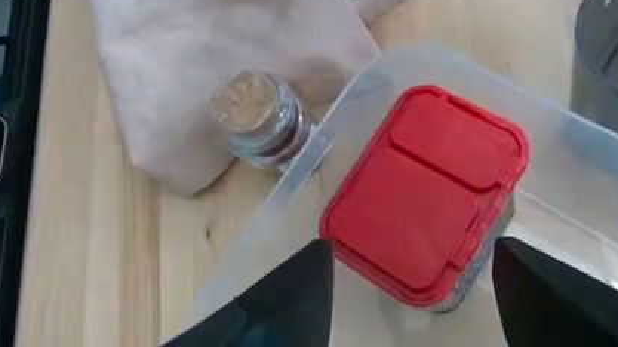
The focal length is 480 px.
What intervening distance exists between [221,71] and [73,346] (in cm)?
17.0

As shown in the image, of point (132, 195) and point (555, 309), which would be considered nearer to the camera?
point (555, 309)

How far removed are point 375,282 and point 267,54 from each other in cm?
14.7

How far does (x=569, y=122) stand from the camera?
0.217 metres

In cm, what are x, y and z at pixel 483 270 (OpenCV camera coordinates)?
(8.0, 4.5, 21.1)

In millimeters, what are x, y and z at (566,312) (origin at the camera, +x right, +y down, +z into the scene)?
(39, 21, 68)

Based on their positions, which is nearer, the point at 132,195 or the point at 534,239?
the point at 534,239

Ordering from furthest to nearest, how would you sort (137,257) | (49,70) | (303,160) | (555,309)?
(49,70), (137,257), (303,160), (555,309)

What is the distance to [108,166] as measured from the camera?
0.306 m

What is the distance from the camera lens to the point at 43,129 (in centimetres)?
33.3

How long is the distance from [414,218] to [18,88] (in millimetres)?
311

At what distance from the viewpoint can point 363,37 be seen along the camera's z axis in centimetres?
25.3

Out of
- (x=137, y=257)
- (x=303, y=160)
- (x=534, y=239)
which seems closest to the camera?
(x=534, y=239)

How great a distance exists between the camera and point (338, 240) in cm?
15.1

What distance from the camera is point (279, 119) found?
0.215m

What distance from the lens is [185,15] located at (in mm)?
299

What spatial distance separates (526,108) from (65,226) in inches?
10.64

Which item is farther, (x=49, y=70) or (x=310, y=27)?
(x=49, y=70)

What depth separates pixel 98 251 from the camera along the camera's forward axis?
0.953 ft

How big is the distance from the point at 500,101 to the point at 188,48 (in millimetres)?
175

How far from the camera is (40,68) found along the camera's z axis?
14.05 inches

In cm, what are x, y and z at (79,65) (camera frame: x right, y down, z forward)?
(-15.2, -7.2, 34.1)

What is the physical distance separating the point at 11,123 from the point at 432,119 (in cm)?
28.9
